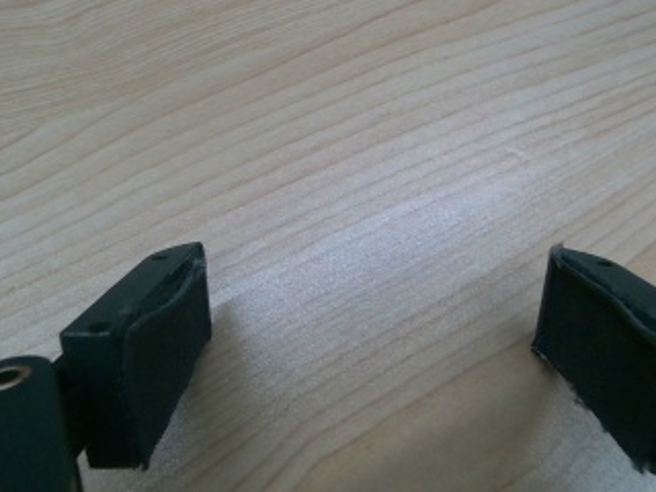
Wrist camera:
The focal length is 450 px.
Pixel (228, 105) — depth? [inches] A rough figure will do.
5 inches
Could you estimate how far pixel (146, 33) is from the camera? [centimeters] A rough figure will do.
15 centimeters
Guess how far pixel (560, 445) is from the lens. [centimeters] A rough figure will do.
10 centimeters
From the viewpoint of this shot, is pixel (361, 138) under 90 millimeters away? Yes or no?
No
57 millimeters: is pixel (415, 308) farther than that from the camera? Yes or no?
Yes
